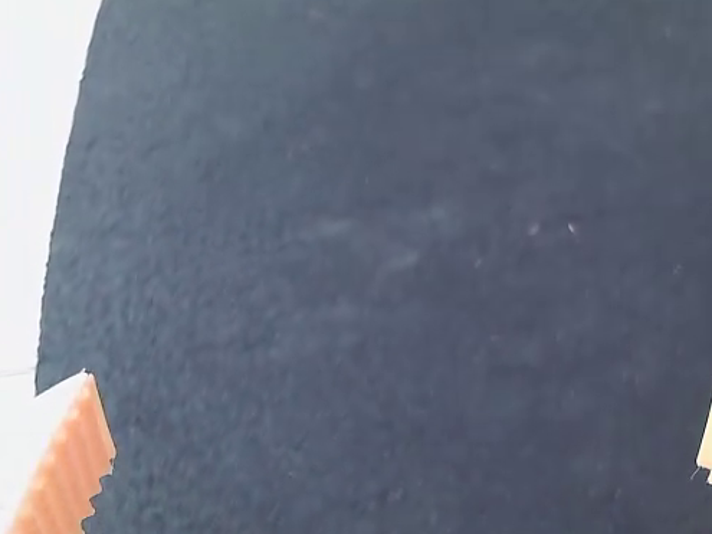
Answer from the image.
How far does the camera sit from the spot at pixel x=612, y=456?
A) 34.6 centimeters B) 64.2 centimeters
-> A) 34.6 centimeters
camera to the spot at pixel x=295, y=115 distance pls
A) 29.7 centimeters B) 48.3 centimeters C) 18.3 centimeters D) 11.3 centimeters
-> B) 48.3 centimeters
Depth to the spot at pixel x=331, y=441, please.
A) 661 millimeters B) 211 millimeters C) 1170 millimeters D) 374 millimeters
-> D) 374 millimeters
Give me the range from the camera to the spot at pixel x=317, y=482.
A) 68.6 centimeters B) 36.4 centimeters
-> B) 36.4 centimeters
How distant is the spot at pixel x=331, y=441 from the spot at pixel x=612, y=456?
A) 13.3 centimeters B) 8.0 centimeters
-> A) 13.3 centimeters
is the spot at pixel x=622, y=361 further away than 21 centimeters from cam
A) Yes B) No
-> A) Yes
